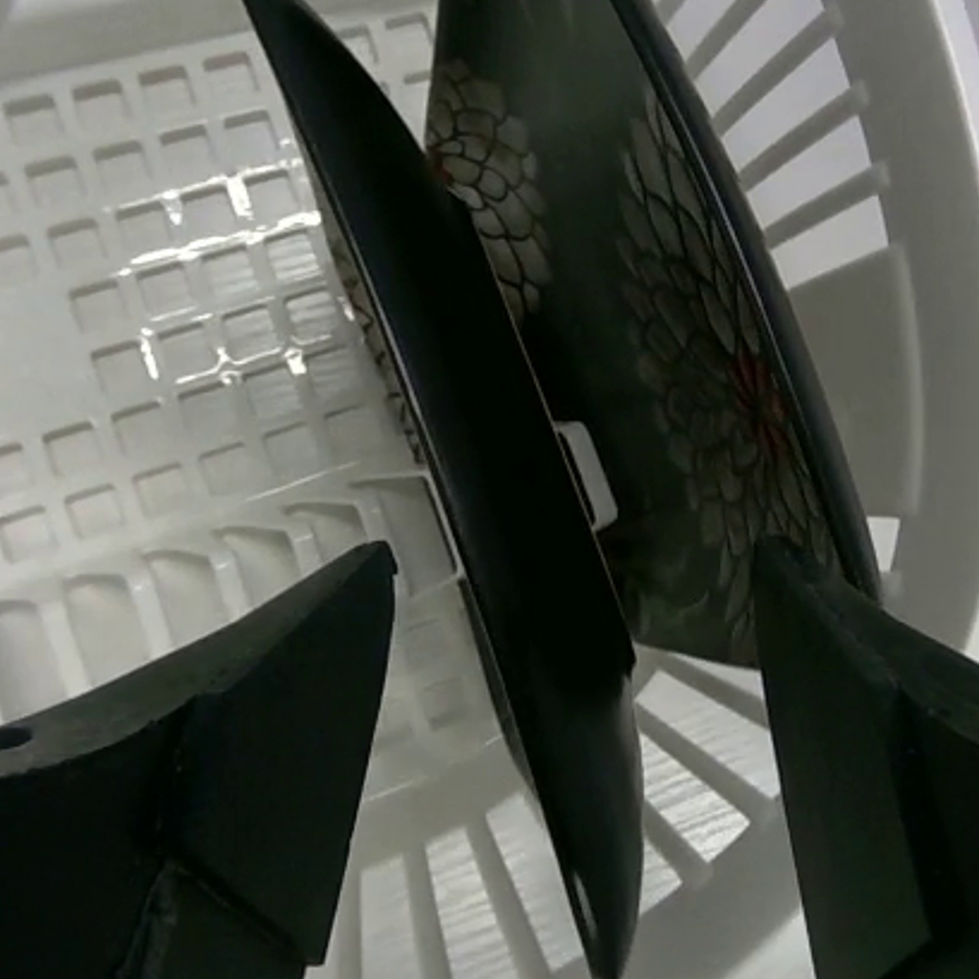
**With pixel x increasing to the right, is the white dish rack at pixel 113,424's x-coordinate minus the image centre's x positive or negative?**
Negative

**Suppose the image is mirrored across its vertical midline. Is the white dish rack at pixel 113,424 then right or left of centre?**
Right

